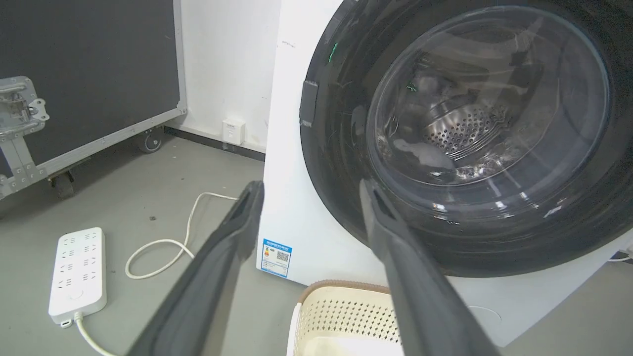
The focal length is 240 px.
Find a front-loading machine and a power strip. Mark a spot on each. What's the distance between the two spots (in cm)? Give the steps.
Front-loading machine: at (456, 99), depth ≈ 36.0 cm
Power strip: at (77, 288), depth ≈ 48.3 cm
Offset across the image ≈ 79.6 cm
Depth offset = 48.3 - 36.0 = 12.3 cm
Straight-line distance = sqrt(offset across the image^2 + depth offset^2) = sqrt(79.6^2 + 12.3^2) = 80.5 cm
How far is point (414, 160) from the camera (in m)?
0.41
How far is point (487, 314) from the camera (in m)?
0.48
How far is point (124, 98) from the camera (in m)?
0.78
